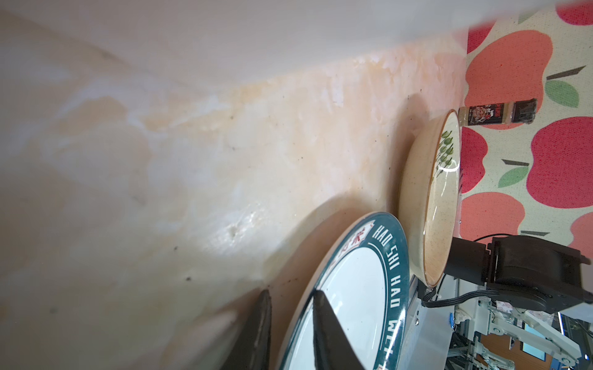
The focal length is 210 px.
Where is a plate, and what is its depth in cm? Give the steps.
Pixel: (429, 189)
Edges: (419, 279), (437, 118)
Size in pixels = sqrt((437 - 419)**2 + (279 - 118)**2) = 162 px
True size ~ 14.1 cm
Depth = focal length * true size / size in pixels = 210 * 14.1 / 162 = 18.3 cm
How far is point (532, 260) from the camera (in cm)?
27.7
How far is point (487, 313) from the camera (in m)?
0.988
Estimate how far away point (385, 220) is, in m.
0.134
